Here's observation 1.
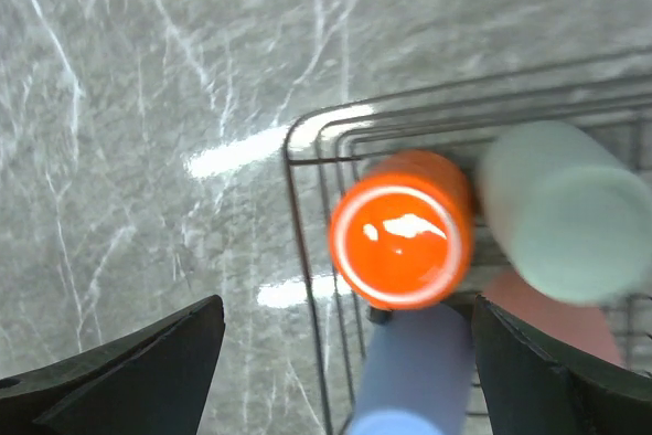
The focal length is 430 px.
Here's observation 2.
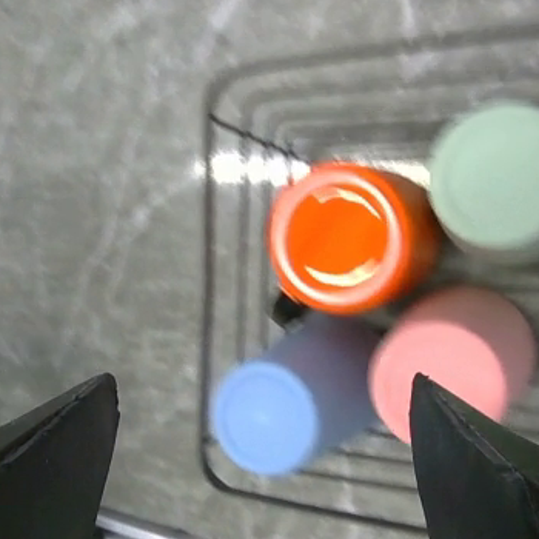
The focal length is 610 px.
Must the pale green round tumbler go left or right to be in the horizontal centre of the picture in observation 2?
left
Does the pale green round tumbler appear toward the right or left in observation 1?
right
